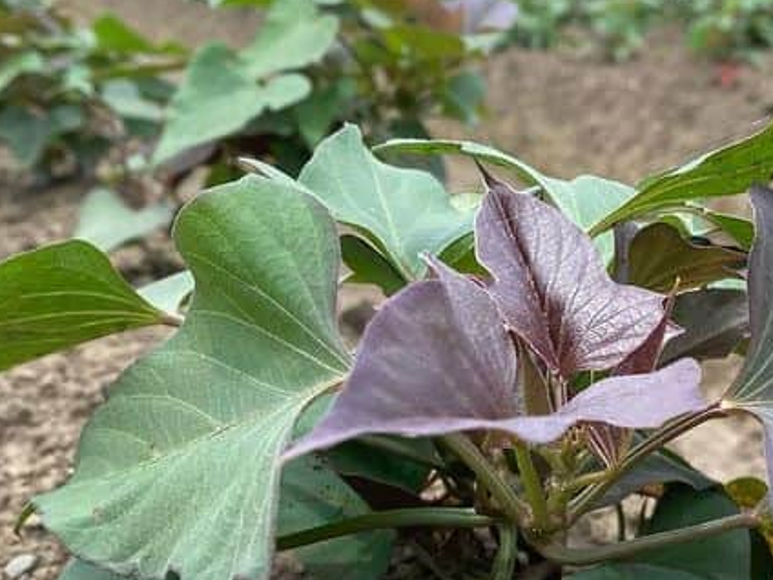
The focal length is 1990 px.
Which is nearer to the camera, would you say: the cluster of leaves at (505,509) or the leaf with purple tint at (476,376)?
That would be the leaf with purple tint.
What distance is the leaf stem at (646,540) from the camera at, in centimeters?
Somewhere near 63.1 centimeters.
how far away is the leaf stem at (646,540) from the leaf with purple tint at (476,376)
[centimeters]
12.4 centimeters or so.
